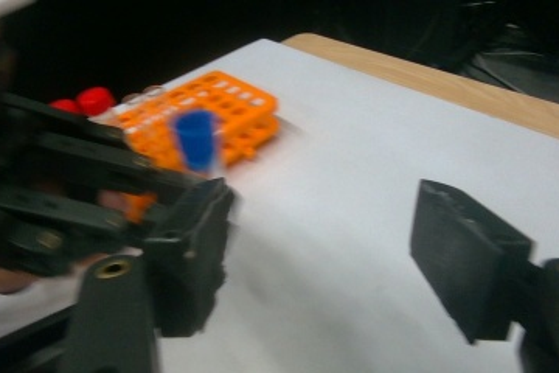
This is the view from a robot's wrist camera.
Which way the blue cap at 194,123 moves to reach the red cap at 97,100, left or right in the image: left.
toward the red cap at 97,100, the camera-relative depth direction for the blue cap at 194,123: farther
